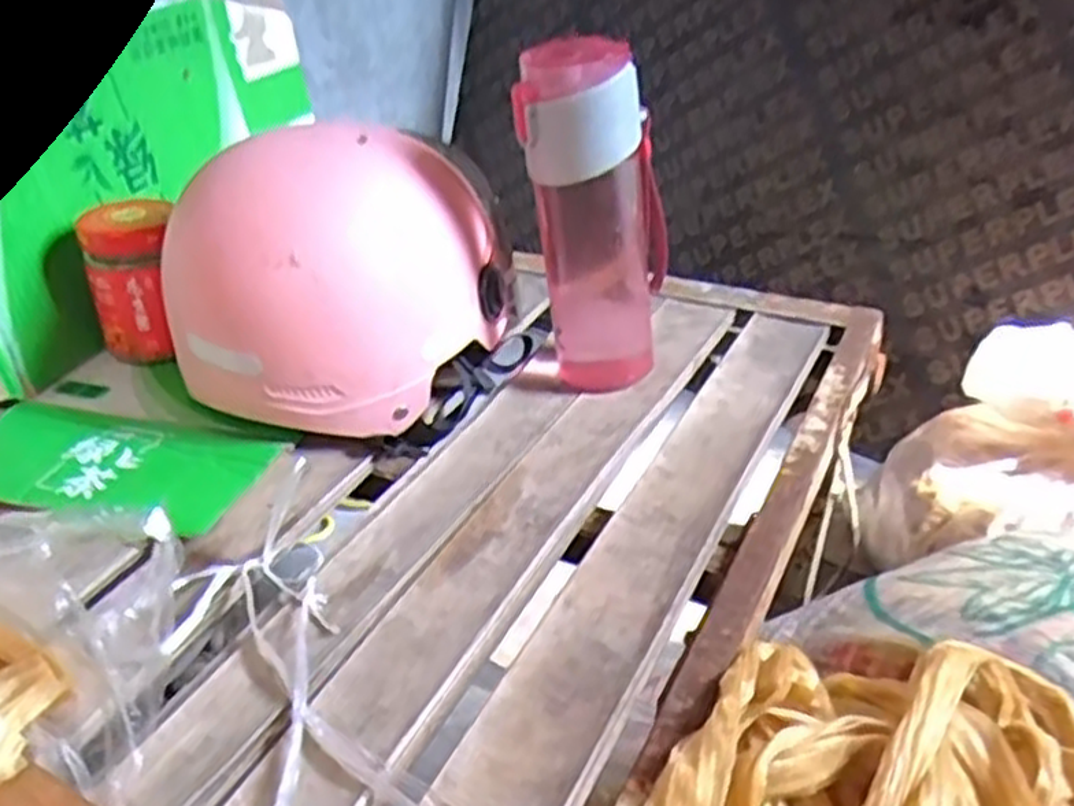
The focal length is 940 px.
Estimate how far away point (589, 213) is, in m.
0.573
